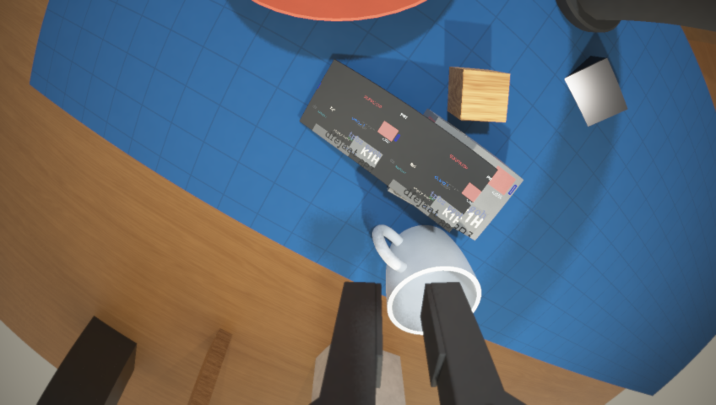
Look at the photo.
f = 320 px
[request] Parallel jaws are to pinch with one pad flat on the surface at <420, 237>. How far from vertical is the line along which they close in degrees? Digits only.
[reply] 83
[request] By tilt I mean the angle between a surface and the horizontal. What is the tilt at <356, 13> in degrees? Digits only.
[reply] 54
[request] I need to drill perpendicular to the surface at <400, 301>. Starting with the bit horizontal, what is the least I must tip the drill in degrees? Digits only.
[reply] 4
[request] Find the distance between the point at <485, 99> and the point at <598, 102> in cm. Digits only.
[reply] 15.1
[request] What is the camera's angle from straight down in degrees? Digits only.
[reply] 27
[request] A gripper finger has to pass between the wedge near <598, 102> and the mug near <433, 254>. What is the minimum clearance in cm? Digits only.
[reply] 19.8
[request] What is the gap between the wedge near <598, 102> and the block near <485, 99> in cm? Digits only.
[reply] 8.5
